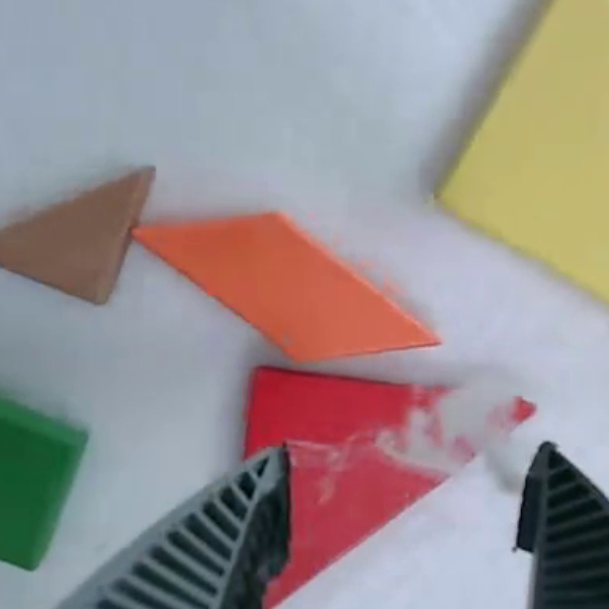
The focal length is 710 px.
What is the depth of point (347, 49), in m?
0.167
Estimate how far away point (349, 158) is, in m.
0.170
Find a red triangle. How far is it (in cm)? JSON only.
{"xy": [327, 439], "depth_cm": 17.2}
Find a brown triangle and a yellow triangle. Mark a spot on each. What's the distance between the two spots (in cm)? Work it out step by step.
Brown triangle: pixel (65, 239), depth ≈ 16.6 cm
Yellow triangle: pixel (568, 172), depth ≈ 16.6 cm
Difference across the image ≈ 11.8 cm
Depth difference = 16.6 - 16.6 = 0.0 cm
Total distance = √(difference across the image² + depth difference²) = √(11.8² + 0.0²) = 11.8 cm
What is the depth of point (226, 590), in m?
0.093
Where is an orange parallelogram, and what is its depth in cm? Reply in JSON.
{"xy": [286, 289], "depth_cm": 16.6}
